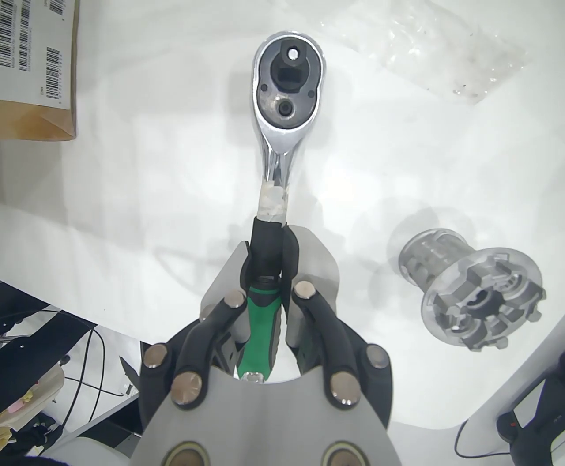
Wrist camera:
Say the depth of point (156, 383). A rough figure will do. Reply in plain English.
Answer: Along the camera's viewing axis, point (156, 383) is 6 cm out.
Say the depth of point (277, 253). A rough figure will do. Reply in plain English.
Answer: Along the camera's viewing axis, point (277, 253) is 11 cm out.
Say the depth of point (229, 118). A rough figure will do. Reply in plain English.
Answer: Along the camera's viewing axis, point (229, 118) is 14 cm out.
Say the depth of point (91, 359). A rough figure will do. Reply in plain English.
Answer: Along the camera's viewing axis, point (91, 359) is 125 cm out.
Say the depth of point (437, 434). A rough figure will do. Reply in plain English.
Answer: Along the camera's viewing axis, point (437, 434) is 108 cm out.
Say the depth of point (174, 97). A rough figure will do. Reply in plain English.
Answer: Along the camera's viewing axis, point (174, 97) is 14 cm out.
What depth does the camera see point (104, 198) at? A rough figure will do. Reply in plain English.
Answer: Along the camera's viewing axis, point (104, 198) is 18 cm out.
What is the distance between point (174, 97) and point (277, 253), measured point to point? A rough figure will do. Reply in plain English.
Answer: The 3D distance between point (174, 97) and point (277, 253) comes to 13 cm.
